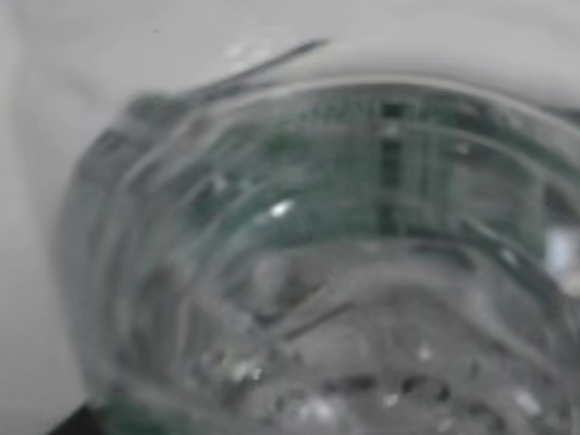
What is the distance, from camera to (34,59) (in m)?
0.294

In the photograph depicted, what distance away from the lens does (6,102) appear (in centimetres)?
25.7

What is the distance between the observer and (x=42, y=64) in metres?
0.294

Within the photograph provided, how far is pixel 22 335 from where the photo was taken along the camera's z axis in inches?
7.15

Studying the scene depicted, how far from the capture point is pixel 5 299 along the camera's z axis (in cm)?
19.0
